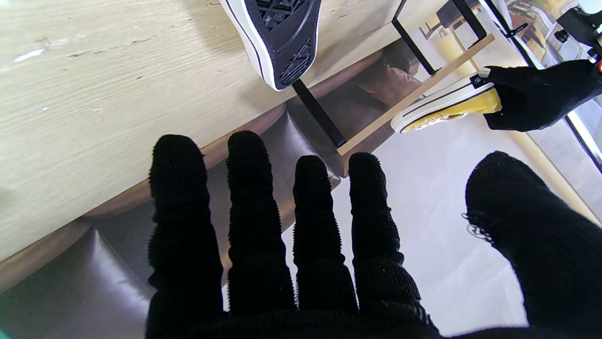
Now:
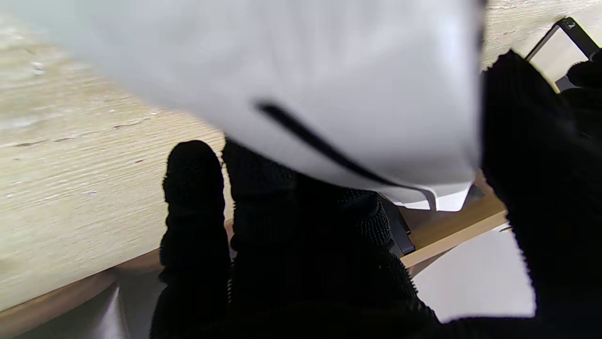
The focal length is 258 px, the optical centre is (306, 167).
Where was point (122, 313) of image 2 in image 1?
[111, 249]
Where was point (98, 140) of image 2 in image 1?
[119, 53]
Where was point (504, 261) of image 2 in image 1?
[404, 152]
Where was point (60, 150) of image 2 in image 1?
[93, 62]
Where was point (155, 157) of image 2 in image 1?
[150, 74]
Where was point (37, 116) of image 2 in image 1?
[91, 29]
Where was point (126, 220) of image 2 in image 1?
[112, 148]
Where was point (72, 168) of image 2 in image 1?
[94, 82]
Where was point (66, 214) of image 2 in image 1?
[73, 135]
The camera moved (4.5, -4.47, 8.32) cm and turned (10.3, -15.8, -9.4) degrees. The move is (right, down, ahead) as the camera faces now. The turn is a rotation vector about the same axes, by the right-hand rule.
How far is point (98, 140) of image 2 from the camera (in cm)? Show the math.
In image 1: (119, 53)
Lens distortion: small
With the camera's turn undone = (119, 53) rotated by (-10.3, 15.8, 9.4) degrees = (232, 97)
Shift in x = 232 - 98 = 134 px
Pixels from centre = 232 - 306 = -74 px
Depth = (focal length × move right - pixels from centre × move ahead) / shift = (258 × 4.5 - (-74) × 8.32) / 134 = (1161 - (-615.68)) / 134 = 1776.68 / 134 = 13.3 cm
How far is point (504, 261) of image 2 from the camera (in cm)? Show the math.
In image 1: (404, 152)
Lens distortion: small
With the camera's turn undone = (404, 152) rotated by (-10.3, 15.8, 9.4) degrees = (497, 226)
Shift in y = 226 - 261 = -35 px
Pixels from centre = 226 - 167 = 59 px
Depth = (focal length × move down - pixels from centre × move ahead) / shift = (258 × (-4.47) - 59 × 8.32) / (-35) = (-1153.26 - 490.88) / (-35) = -1644.14 / (-35) = 47.0 cm
